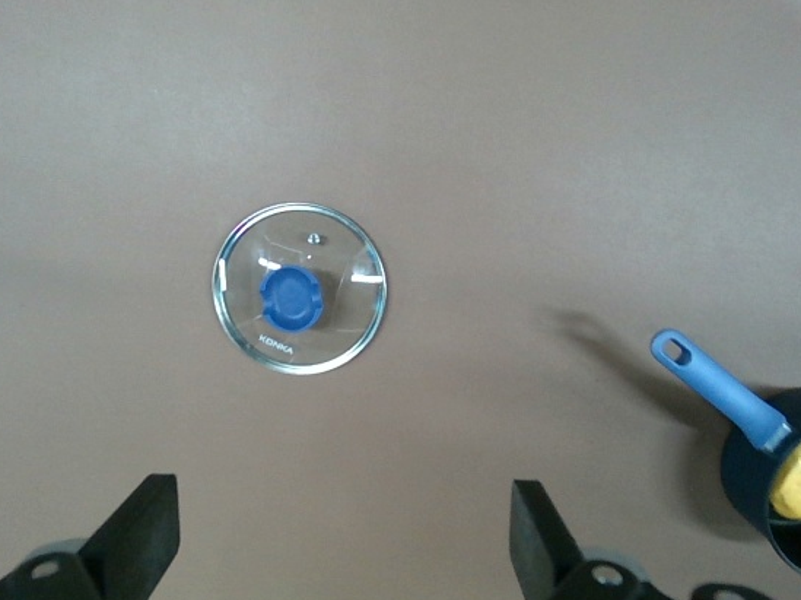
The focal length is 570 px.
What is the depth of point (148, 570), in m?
0.131
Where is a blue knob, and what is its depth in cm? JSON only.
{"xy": [291, 291], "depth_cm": 51.6}
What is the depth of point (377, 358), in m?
0.579
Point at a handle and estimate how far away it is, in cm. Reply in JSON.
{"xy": [763, 427], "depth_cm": 49.7}
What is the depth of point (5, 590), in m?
0.100
